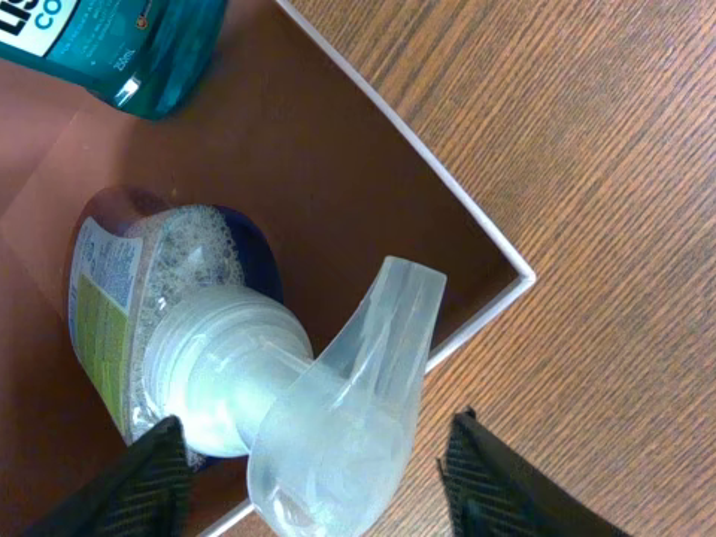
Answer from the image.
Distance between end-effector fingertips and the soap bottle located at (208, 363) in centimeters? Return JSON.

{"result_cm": 3.1}

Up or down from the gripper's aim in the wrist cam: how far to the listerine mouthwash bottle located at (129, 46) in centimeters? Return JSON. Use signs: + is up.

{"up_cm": 6.8}

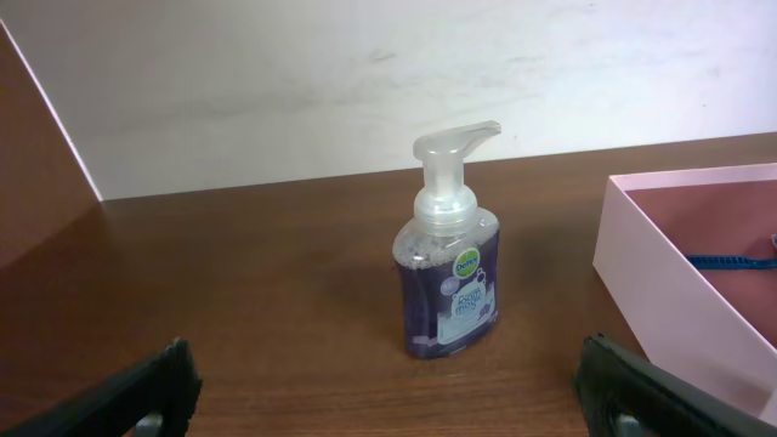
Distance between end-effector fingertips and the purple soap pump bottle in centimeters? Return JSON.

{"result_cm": 16.6}

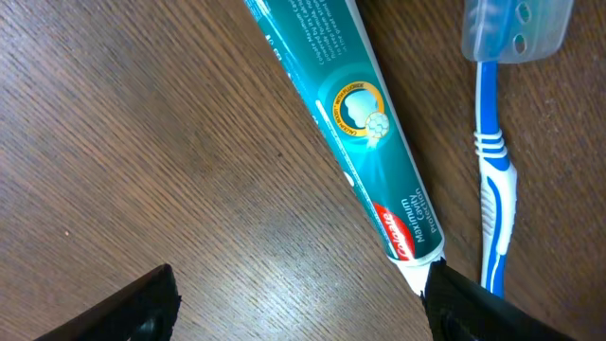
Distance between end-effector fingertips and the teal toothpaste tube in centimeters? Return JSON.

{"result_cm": 7.3}

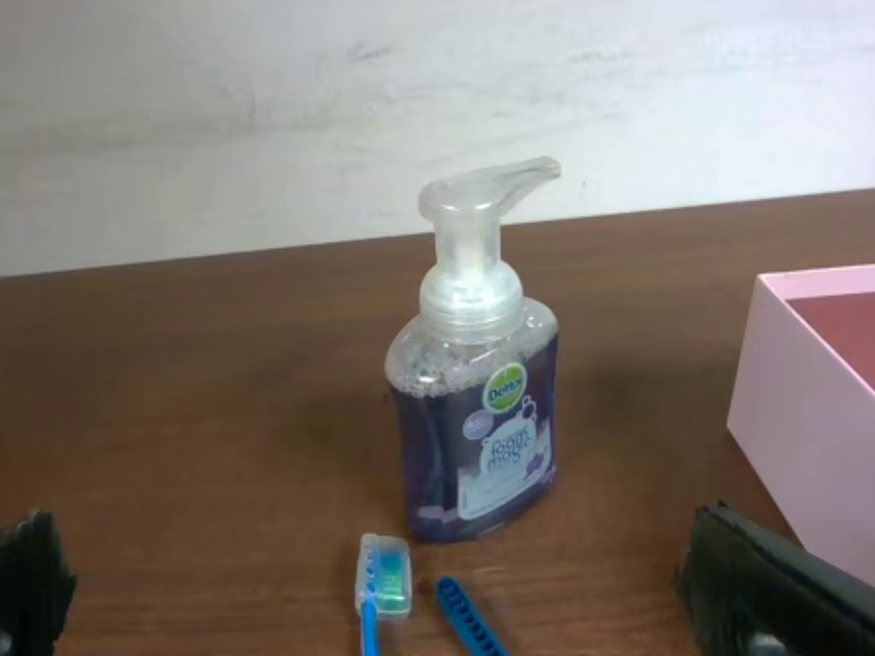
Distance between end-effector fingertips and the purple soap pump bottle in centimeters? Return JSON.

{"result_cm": 16.6}

